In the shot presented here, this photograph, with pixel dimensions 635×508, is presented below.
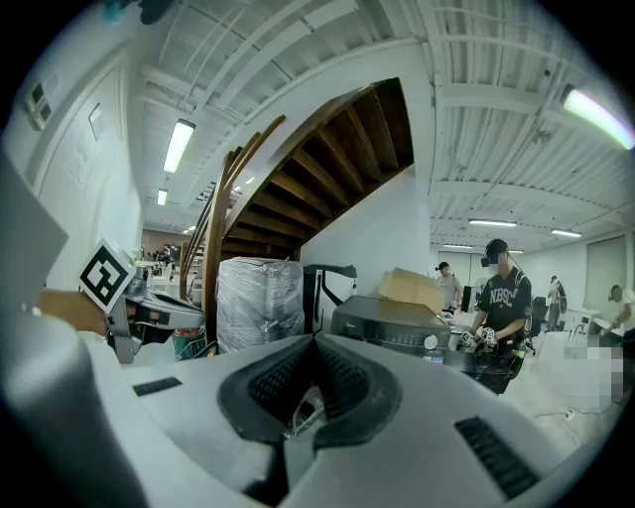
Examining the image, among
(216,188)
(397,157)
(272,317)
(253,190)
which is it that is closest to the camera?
(272,317)

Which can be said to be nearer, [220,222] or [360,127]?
[360,127]

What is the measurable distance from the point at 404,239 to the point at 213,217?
2.190 meters

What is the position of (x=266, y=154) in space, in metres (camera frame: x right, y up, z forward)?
(-0.498, 1.023, 1.258)

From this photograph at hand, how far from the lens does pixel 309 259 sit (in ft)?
7.582

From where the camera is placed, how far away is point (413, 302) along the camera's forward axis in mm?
1050

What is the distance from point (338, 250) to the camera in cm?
206.0

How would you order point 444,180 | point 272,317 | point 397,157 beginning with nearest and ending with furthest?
point 272,317 < point 397,157 < point 444,180

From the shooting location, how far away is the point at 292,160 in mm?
1096

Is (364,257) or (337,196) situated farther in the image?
(364,257)

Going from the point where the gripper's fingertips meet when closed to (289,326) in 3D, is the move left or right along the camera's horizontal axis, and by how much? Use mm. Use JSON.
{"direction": "left", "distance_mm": 209}

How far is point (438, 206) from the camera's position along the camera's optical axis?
9.040ft

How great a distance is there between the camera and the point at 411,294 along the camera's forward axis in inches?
43.15

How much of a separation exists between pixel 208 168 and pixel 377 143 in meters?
2.393

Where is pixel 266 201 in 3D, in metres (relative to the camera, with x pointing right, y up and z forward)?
(-0.501, 0.558, 1.385)

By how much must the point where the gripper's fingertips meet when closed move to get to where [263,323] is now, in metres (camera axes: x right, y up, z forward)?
(-0.358, -0.393, 0.835)

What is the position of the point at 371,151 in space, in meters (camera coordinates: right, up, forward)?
(0.567, 1.119, 1.320)

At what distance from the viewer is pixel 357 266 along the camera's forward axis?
6.291 ft

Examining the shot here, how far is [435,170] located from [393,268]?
1.365 metres

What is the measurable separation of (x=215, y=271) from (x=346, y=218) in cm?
175.3

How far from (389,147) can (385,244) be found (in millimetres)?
1118

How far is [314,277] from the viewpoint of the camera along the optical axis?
5.442 ft

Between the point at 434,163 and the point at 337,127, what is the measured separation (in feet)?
4.045

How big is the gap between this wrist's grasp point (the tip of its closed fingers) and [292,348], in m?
0.022

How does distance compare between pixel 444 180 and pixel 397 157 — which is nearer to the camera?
pixel 397 157

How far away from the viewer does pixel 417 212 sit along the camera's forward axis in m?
1.616

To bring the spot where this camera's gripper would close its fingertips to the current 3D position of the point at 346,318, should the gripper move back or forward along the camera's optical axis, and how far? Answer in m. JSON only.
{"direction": "forward", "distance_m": 0.597}
